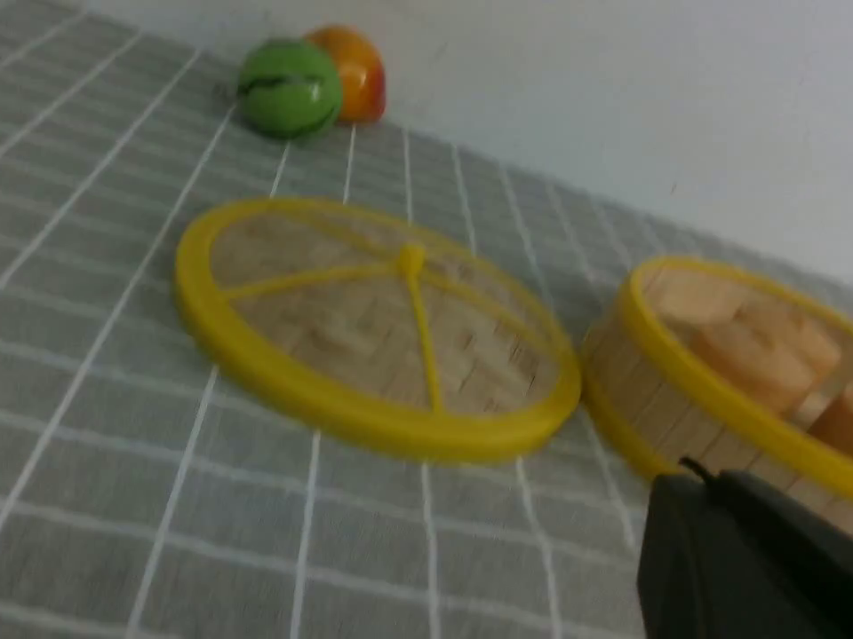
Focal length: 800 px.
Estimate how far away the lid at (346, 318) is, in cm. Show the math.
Real size ≈ 20.1 cm
Edges: (177, 255), (575, 404)
Size in pixels = √((575 − 177)² + (404 − 255)²) = 425 px
Distance = focal length × real size ÷ size in pixels = 800 × 20.1 ÷ 425 = 37.8 cm
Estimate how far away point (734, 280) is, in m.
0.508
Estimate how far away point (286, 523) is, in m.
0.274
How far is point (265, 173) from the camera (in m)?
0.529
